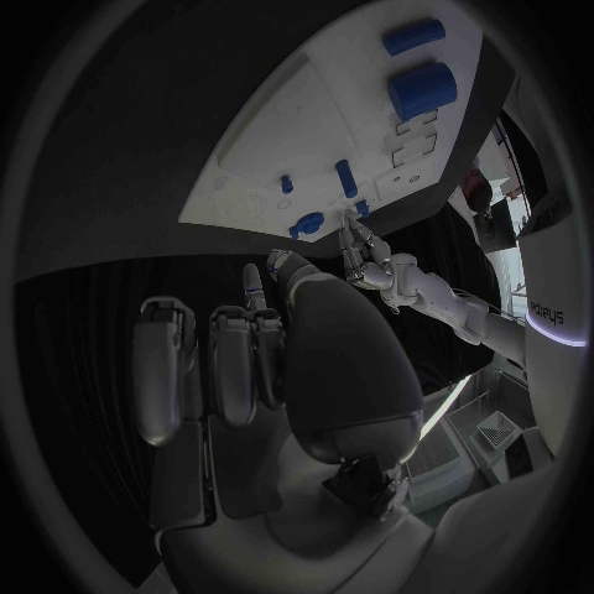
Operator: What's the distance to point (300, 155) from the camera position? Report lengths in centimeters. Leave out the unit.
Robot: 14.7
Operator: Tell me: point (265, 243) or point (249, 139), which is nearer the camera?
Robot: point (249, 139)
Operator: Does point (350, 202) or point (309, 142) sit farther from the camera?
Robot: point (350, 202)
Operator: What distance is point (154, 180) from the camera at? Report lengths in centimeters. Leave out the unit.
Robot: 11.8
